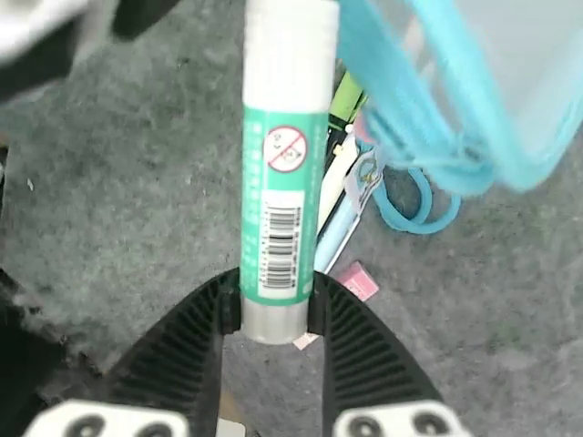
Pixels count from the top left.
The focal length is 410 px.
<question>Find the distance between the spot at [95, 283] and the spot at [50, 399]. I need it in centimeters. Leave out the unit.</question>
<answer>8.4</answer>
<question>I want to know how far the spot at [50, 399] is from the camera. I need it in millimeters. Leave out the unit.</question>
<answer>258</answer>
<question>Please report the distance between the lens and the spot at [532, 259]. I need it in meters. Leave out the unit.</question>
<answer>0.248</answer>
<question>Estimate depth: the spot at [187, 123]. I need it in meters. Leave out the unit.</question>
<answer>0.227</answer>
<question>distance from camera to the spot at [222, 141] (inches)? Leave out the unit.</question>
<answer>9.0</answer>
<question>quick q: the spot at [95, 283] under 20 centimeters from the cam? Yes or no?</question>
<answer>no</answer>
